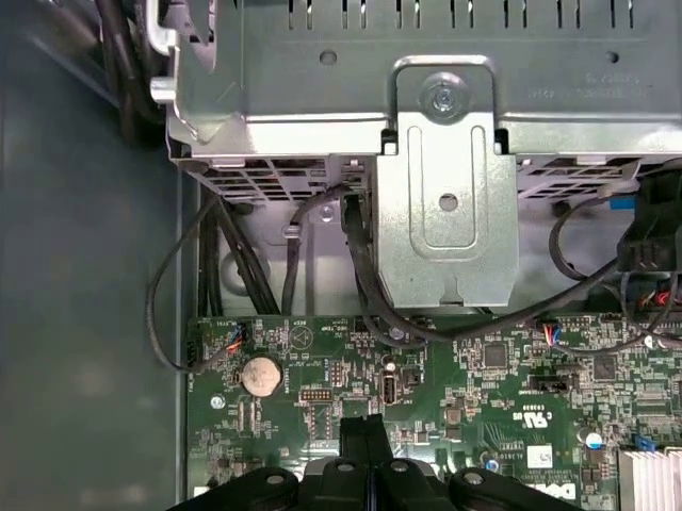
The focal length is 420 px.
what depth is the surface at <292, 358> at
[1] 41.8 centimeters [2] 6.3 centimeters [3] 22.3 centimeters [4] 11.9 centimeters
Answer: [3]
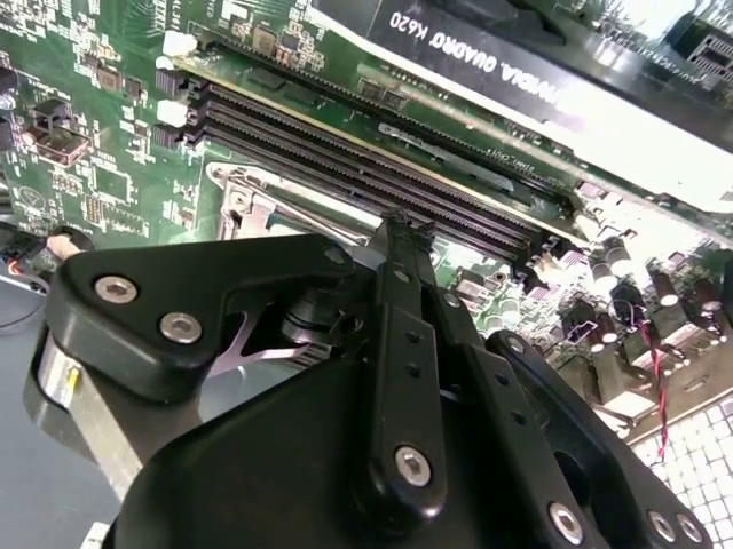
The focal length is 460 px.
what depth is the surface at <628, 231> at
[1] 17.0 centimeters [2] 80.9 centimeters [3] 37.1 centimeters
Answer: [1]
